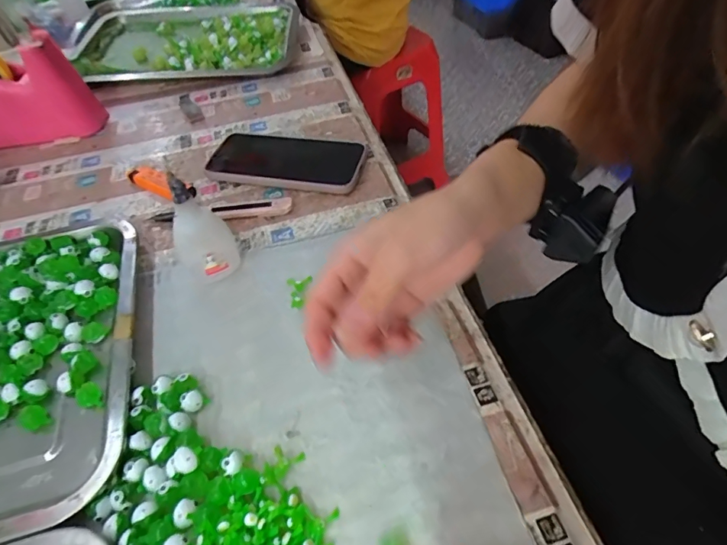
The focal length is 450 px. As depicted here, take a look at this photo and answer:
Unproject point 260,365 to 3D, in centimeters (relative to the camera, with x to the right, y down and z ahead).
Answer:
(-7.5, 6.7, 33.0)

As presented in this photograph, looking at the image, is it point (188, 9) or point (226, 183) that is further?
point (188, 9)

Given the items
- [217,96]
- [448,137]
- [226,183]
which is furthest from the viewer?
[448,137]

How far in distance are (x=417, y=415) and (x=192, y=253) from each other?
21.1cm

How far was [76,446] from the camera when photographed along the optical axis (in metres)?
0.30

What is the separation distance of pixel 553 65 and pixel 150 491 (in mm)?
2686

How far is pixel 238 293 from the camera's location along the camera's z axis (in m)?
0.38

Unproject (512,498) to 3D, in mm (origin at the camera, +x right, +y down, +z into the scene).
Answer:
(84, 127, 255)

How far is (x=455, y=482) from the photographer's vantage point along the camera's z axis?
0.26 m

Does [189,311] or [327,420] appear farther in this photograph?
[189,311]

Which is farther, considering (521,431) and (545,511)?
(521,431)

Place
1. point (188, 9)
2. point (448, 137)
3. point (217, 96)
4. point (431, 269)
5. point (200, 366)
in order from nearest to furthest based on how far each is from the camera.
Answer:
1. point (431, 269)
2. point (200, 366)
3. point (217, 96)
4. point (188, 9)
5. point (448, 137)

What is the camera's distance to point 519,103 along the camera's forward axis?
2.17 m

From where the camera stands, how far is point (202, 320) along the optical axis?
361mm

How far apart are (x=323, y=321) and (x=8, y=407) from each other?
0.793 feet

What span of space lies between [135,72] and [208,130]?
0.17 meters

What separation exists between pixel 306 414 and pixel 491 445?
118mm

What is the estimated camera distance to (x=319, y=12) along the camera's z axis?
43.72 inches

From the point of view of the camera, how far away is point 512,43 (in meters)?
2.56

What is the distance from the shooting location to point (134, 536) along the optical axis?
0.807ft

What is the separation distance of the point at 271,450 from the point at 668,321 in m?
0.24

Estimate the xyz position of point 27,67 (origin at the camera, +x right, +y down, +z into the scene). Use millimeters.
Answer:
(-378, -231, 512)

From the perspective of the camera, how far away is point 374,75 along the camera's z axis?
1.29m
